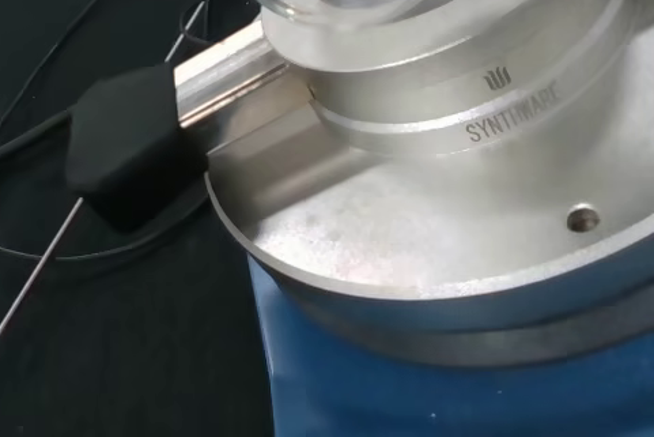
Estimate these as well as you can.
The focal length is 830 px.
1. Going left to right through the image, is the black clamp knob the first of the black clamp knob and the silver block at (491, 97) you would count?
Yes.
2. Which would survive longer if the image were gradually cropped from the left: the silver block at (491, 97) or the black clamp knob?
The silver block.
